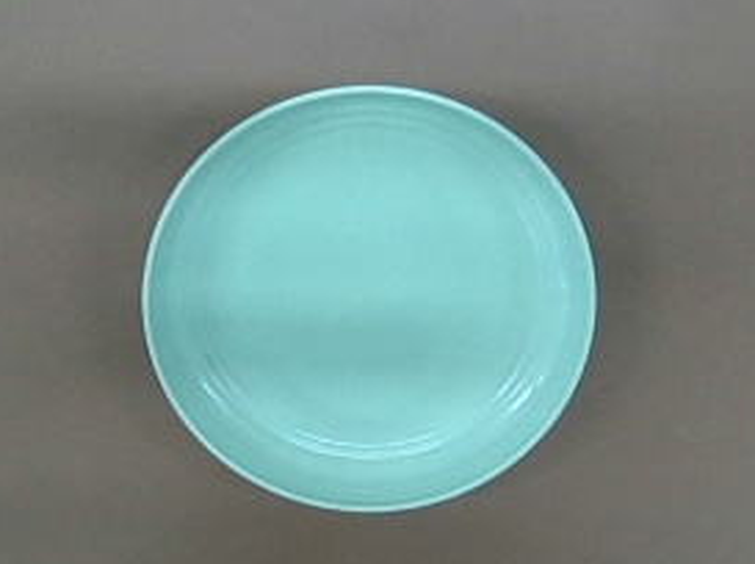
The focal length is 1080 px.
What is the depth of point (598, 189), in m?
0.479
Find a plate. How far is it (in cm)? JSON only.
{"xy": [374, 297], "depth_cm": 49.1}
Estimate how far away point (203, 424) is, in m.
0.486
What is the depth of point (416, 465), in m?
0.502
